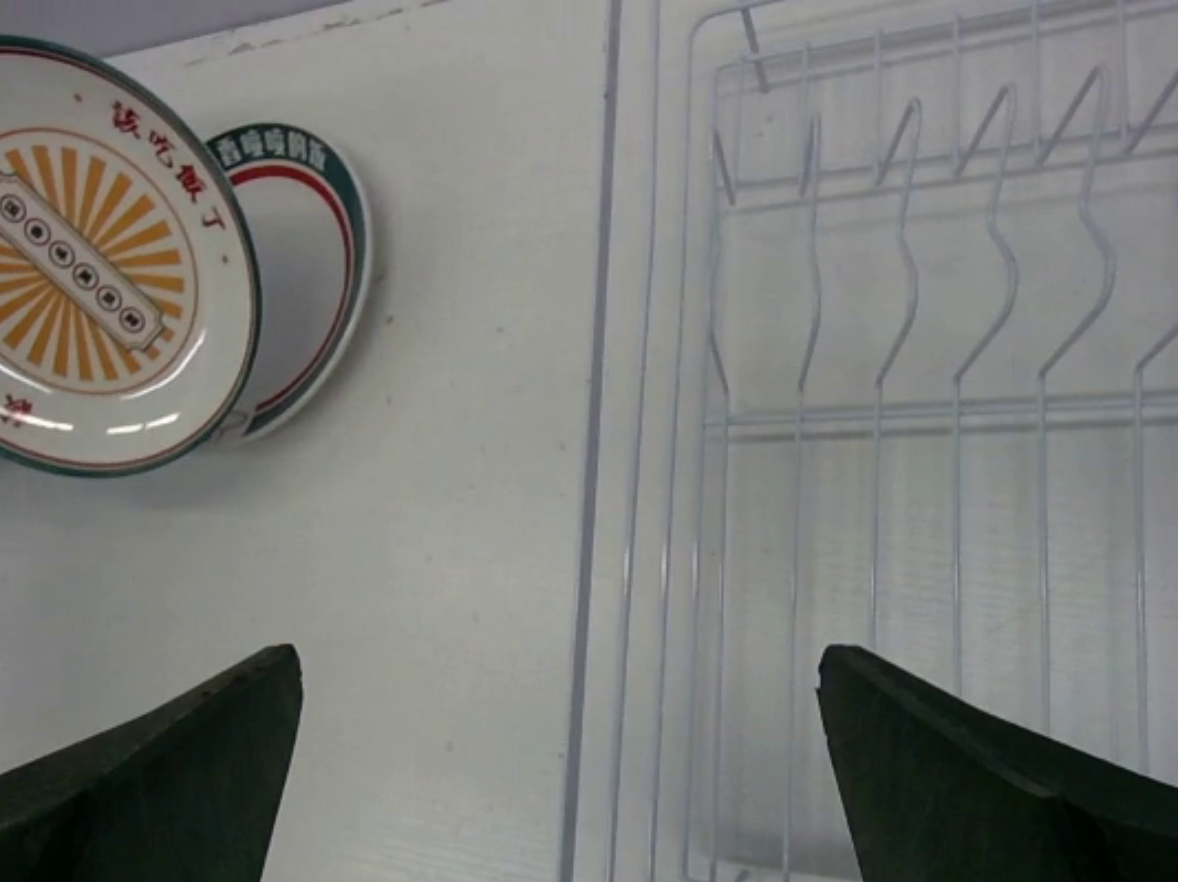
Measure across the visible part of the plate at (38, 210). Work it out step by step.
True size: about 19.3 cm
Edges: (55, 45), (55, 470)
Apparent size = 470 - 45 = 425 px
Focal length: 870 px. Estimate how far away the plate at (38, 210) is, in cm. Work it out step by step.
Distance from the camera = focal length * true size / apparent size = 870 * 19.3 / 425 = 39.5 cm
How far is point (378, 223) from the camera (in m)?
0.488
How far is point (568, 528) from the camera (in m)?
0.414
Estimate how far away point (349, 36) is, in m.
0.518
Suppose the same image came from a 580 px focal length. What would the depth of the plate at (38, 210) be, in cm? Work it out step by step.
Distance from the camera = focal length * true size / apparent size = 580 * 19.3 / 425 = 26.3 cm
